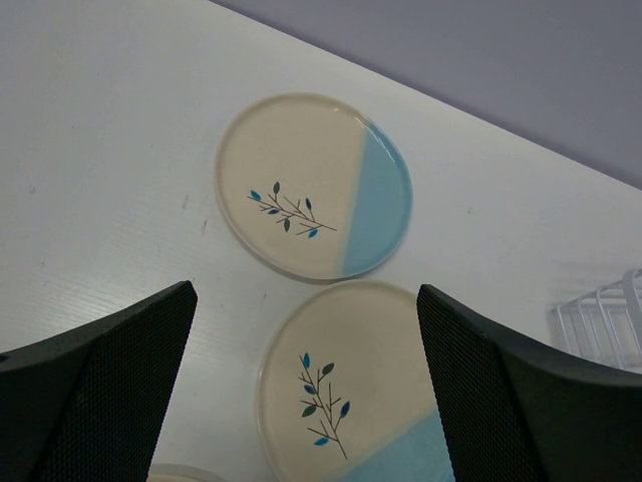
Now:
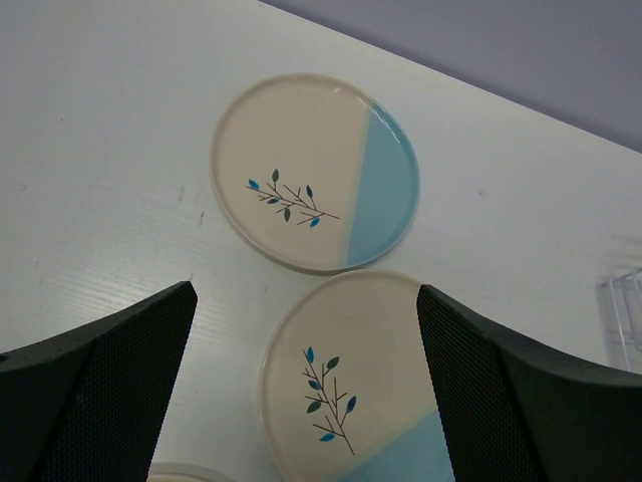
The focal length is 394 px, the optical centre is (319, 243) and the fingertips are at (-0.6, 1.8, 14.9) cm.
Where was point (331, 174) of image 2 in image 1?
[329, 188]
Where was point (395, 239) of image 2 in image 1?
[389, 252]
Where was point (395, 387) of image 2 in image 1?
[387, 393]
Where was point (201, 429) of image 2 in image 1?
[198, 431]
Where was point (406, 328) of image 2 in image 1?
[397, 337]
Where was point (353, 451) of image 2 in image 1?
[346, 455]
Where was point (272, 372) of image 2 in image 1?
[269, 376]
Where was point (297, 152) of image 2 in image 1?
[297, 166]
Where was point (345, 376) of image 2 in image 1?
[339, 381]
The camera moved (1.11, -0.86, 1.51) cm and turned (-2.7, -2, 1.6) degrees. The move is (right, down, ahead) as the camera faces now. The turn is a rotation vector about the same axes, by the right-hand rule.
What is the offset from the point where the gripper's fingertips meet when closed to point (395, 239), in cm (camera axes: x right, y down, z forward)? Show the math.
In image 1: (389, 252)
Lens distortion: small
Corrected for the turn = (389, 252) rotated by (2.7, 2, -1.6) degrees = (403, 231)
Shift in x = 403 - 395 = 8 px, too small to triangulate
Depth ≈ 38.2 cm
Right of the camera = (x - centre x) × depth / focal length = (395 - 319) × 38.2 / 394 = 7.4 cm
Down from the camera = (y - centre y) × depth / focal length = (239 - 243) × 38.2 / 394 = -0.4 cm
From the fingertips = (right, down, depth) - fingertips = (7.4, -0.4, 38.2) - (-0.6, 1.8, 14.9) = (8.0, -2.2, 23.3) cm
Between the fingers? no
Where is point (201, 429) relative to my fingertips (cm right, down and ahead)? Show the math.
In image 1: (198, 431)
Lens distortion: small
Corrected for the turn = (198, 431) rotated by (2.7, 2, -1.6) degrees = (220, 410)
Shift in x = 220 - 201 = 19 px
Pixels from centre = 220 - 319 = -99 px
Depth = (focal length × move right - pixels from centre × move ahead) / shift = (394 × 1.11 - (-99) × 1.51) / 19 = (437.34 - (-149.49)) / 19 = 586.83 / 19 = 30.9 cm
Right of the camera ≈ -9.4 cm
Down from the camera ≈ 14.7 cm
From the fingertips = (right, down, depth) - fingertips = (-9.4, 14.7, 30.9) - (-0.6, 1.8, 14.9) = (-8.8, 12.9, 16.0) cm
Between the fingers? no
